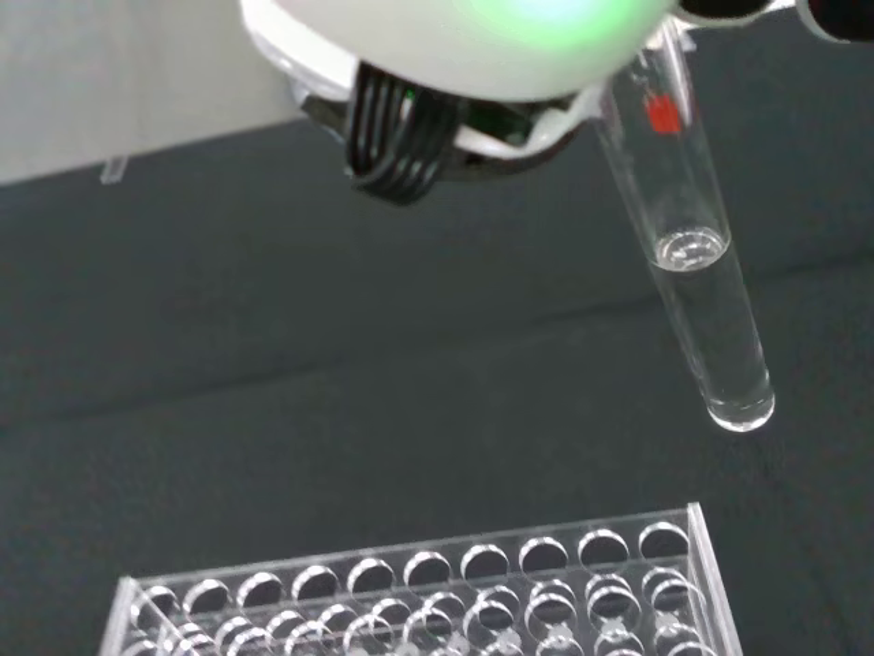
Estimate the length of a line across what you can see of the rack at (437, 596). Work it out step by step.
Actual span: about 25.1 cm
Opposite edges: (119, 579), (721, 579)
Span in pixels = 721 - 119 = 602 px
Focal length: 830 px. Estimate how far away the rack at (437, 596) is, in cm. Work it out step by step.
Depth = focal length * actual span / span in pixels = 830 * 25.1 / 602 = 34.6 cm
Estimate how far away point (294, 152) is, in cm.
73.3
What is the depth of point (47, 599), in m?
0.451
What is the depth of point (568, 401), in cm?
47.7
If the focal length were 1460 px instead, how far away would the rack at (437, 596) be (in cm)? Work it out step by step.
Depth = focal length * actual span / span in pixels = 1460 * 25.1 / 602 = 60.9 cm
